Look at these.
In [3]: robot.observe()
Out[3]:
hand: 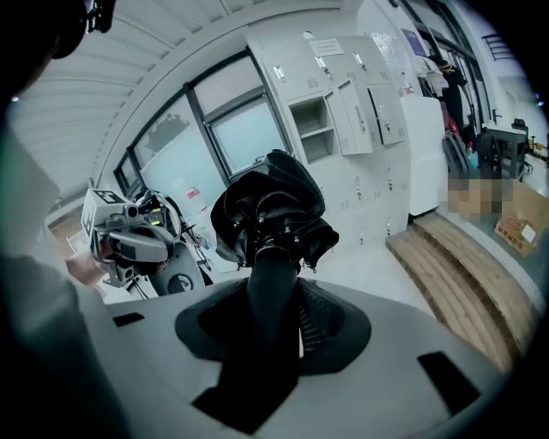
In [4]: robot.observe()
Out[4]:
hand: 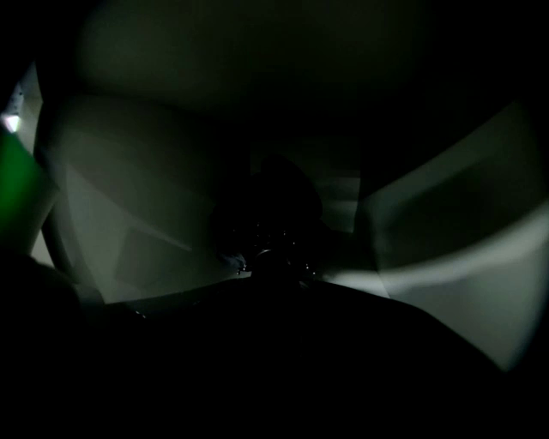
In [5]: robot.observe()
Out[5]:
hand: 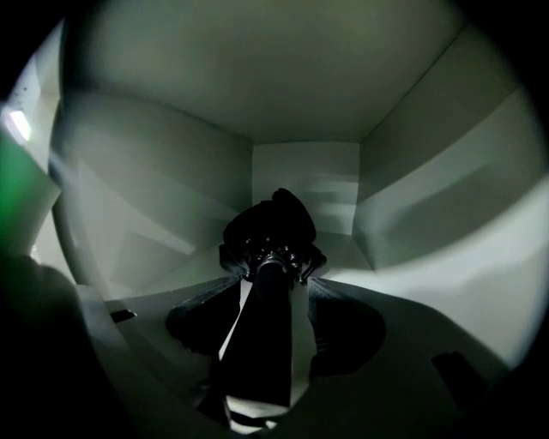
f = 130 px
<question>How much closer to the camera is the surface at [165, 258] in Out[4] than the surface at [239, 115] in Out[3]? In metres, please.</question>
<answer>1.19</answer>
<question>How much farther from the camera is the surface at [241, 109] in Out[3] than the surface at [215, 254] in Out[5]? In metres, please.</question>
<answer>1.06</answer>
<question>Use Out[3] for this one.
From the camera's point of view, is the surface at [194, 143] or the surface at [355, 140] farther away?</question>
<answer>surface at [194, 143]</answer>
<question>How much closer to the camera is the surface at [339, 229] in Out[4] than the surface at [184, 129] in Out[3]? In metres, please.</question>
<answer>1.09</answer>
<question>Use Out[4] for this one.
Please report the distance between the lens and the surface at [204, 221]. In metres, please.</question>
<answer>0.23</answer>
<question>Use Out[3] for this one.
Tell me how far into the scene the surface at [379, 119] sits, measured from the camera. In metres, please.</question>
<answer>0.62</answer>
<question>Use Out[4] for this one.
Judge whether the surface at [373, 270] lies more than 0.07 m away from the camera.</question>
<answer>Yes</answer>
